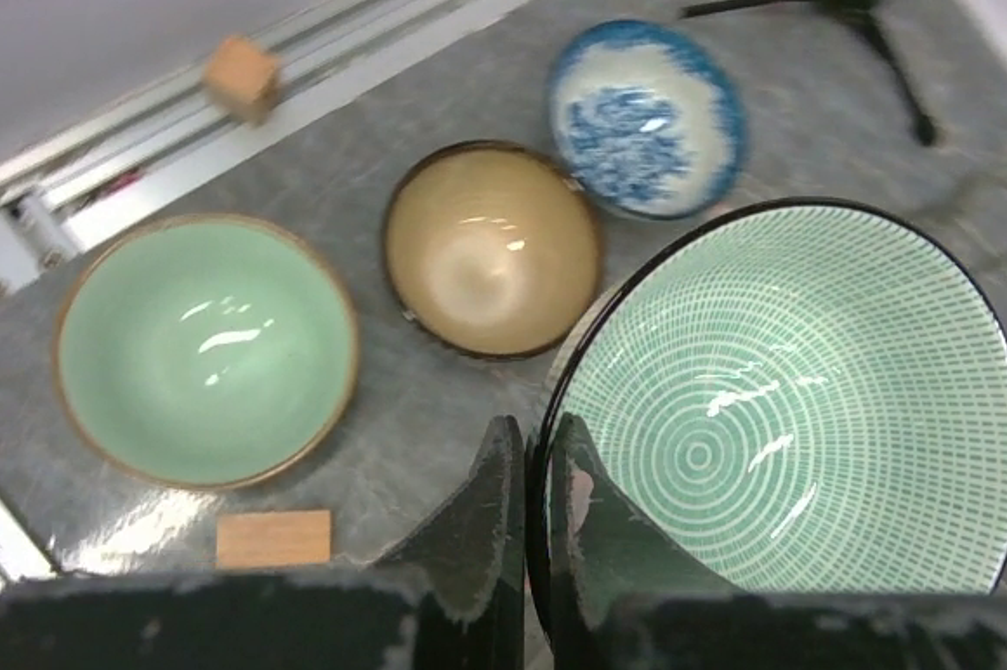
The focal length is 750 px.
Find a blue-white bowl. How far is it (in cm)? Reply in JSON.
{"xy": [648, 115], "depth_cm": 45.5}
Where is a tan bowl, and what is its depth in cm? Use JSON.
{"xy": [492, 249], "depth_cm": 41.4}
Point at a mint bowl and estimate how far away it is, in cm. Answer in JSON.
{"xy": [207, 349], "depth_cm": 34.9}
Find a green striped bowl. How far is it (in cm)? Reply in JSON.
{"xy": [792, 401], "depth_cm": 17.3}
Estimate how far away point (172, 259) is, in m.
0.330
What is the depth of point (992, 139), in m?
0.563
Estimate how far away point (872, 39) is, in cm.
52.9
